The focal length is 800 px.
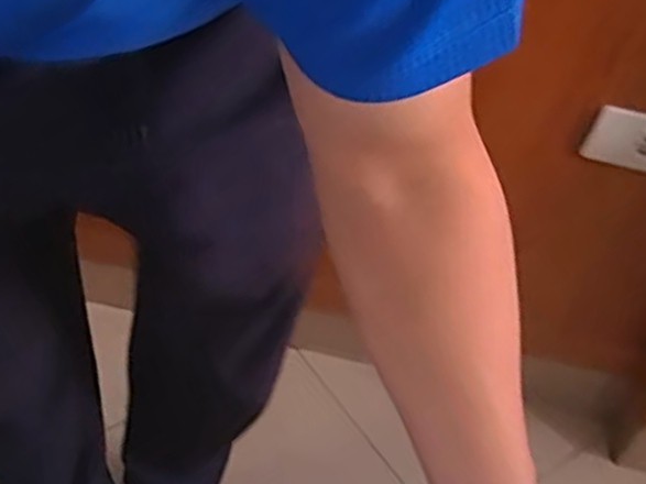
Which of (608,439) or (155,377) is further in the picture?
(608,439)

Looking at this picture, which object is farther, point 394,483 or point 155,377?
point 394,483

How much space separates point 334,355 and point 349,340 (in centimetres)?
3.5

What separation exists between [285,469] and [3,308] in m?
0.670

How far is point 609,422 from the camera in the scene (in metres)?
1.249

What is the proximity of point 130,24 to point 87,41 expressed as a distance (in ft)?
0.089

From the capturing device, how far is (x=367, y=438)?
1195 millimetres

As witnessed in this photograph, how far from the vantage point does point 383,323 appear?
1.370ft

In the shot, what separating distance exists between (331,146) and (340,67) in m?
0.087

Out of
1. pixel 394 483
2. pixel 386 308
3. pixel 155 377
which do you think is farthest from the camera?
pixel 394 483

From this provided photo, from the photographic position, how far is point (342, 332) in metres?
1.276

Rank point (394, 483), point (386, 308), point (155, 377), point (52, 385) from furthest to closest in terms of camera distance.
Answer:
point (394, 483) > point (155, 377) > point (52, 385) > point (386, 308)

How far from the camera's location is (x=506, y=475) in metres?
0.425

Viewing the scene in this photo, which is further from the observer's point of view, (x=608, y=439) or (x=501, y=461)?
(x=608, y=439)

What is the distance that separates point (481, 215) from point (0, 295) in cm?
38.6

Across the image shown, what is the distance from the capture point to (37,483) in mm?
716

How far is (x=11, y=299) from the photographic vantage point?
59.1 cm

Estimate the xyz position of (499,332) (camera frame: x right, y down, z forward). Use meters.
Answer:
(0.088, 0.046, 0.409)

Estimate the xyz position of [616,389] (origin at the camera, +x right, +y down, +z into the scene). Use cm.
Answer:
(45.1, 22.9, 125.5)

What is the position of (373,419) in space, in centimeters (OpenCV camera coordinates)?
(7.6, 27.0, 120.9)

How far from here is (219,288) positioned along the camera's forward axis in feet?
1.885

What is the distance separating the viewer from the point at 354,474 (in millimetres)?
1168
